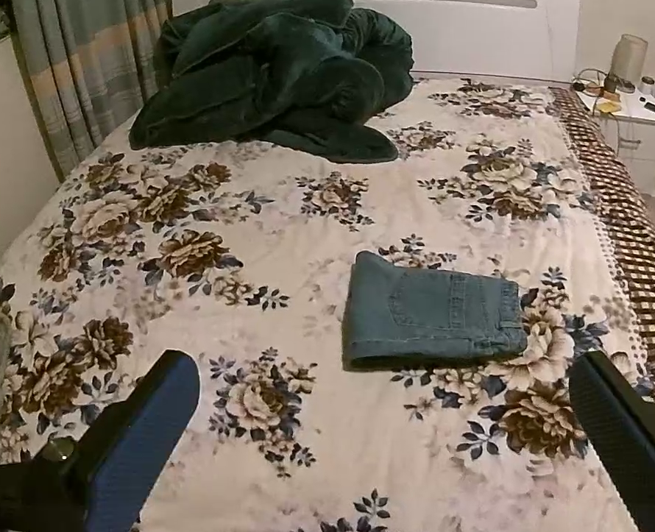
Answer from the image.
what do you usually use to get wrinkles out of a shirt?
An iron
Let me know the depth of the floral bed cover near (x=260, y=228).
1.063 metres
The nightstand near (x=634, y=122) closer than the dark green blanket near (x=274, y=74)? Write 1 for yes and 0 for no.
0
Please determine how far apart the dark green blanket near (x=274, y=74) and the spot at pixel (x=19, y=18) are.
0.916 metres
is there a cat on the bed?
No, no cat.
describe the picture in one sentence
A gripper is over a bed with a flower-patterned cover, with folded denim on it and a bunched-up dark green blanket toward the back.
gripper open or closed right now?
Open
